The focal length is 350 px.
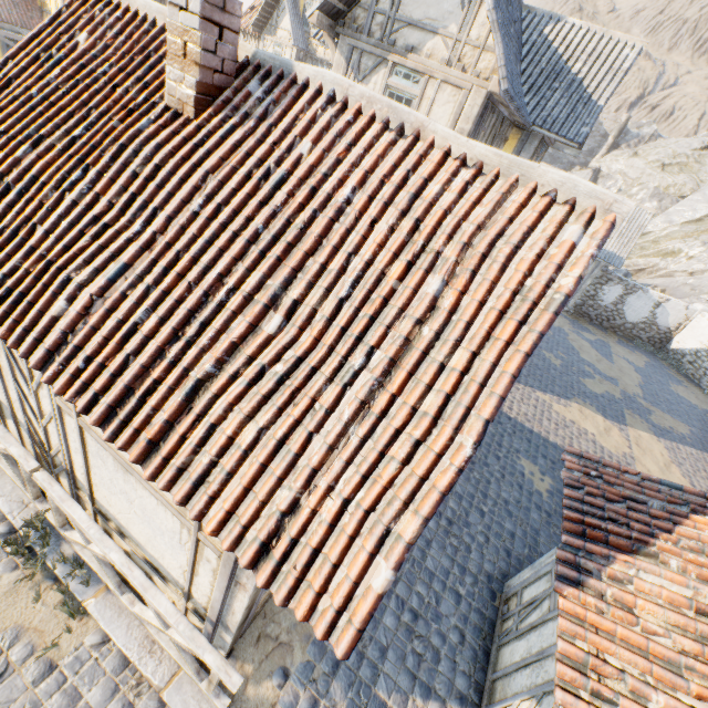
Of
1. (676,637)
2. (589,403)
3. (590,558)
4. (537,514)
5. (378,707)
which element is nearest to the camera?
(676,637)

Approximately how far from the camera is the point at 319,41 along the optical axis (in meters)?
13.0

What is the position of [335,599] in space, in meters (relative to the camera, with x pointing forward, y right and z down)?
(2.57, -0.13, 1.78)

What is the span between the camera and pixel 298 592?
267 cm

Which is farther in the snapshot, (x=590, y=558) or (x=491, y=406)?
(x=590, y=558)

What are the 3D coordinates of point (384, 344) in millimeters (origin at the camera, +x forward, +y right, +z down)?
(3115, 268, -83)

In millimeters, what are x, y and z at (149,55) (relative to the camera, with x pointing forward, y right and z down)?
(4566, -2633, -3846)

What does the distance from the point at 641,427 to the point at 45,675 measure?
16860 mm

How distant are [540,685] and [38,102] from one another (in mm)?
9548

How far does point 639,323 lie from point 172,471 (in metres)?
26.1

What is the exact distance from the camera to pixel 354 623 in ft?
8.23

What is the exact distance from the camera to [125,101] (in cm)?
433

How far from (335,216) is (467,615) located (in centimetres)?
654

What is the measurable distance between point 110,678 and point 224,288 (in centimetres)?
466

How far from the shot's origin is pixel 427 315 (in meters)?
3.13

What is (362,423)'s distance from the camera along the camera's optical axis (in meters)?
2.96

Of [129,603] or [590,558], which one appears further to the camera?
[129,603]

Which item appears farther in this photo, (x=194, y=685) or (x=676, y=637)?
(x=194, y=685)

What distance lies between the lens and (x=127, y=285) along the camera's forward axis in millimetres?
3582

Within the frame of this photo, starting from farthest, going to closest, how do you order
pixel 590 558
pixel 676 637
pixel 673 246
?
pixel 673 246 > pixel 590 558 > pixel 676 637

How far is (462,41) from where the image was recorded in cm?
770

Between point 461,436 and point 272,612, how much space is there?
4.26 m

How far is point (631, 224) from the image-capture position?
19531 mm
